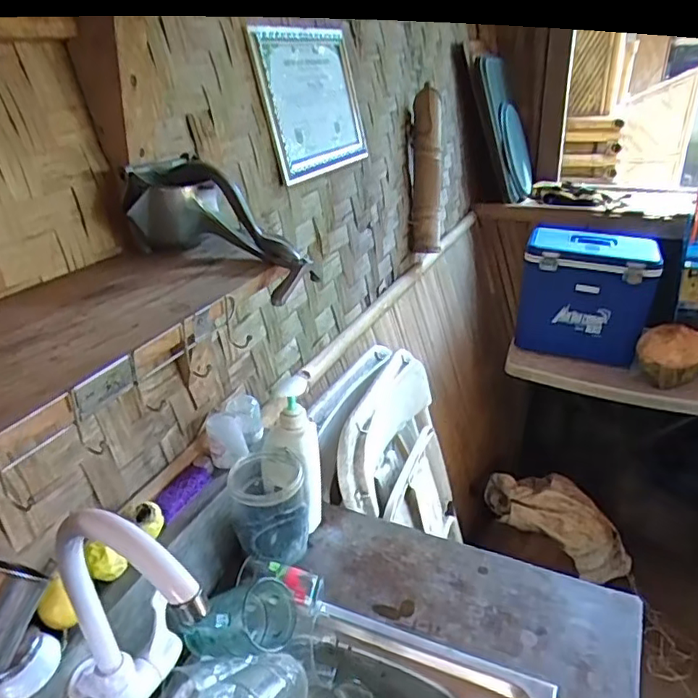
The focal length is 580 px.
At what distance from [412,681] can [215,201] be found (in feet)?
1.995

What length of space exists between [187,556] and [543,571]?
18.43 inches

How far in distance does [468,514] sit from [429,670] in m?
1.082

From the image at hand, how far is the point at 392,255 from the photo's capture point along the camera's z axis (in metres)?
1.476

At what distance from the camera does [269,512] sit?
738 millimetres

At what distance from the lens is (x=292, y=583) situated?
28.38 inches

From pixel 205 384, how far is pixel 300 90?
596 millimetres

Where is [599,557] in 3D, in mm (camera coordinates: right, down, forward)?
(730, 608, 1681)

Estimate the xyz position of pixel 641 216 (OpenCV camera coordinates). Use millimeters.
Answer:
(983, -446, 1940)

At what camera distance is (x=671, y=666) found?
60.46 inches

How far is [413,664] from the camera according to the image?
2.195ft

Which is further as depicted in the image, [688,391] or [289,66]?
[688,391]

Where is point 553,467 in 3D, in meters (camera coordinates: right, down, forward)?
(0.687, 0.397, 1.940)

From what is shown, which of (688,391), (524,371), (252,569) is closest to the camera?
(252,569)

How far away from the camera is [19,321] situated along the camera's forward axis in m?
0.536

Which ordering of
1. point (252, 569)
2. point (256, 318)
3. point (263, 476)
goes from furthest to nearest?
point (256, 318) > point (263, 476) > point (252, 569)

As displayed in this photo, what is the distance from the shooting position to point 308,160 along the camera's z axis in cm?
108.5

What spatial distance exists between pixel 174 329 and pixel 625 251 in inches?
58.83

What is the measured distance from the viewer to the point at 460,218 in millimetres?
1978

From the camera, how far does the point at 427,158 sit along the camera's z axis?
1580 millimetres

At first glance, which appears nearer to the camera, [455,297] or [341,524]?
[341,524]

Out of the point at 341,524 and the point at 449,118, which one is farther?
the point at 449,118

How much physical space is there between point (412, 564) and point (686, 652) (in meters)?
1.252
